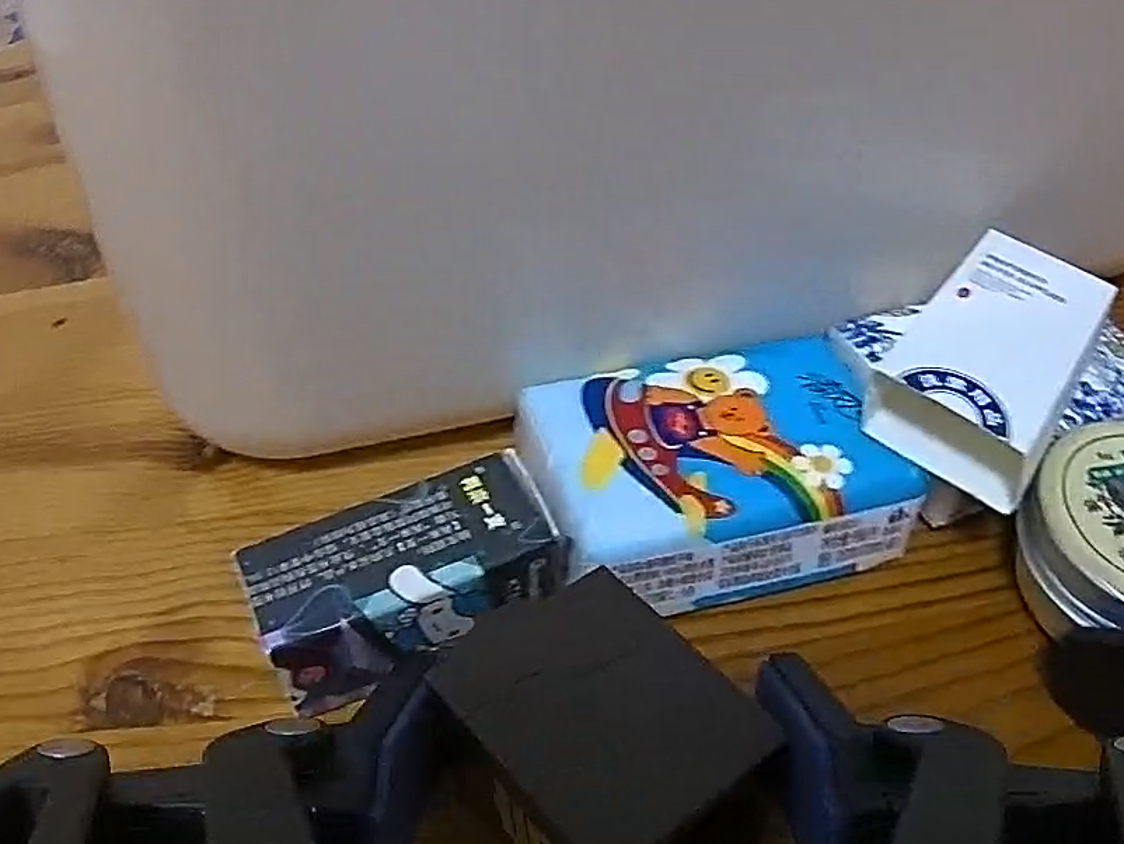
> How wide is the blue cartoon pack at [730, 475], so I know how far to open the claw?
roughly 6.0 cm
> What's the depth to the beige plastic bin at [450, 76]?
Roughly 14.8 cm.
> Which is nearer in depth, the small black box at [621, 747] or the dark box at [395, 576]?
It looks like the small black box is nearer.
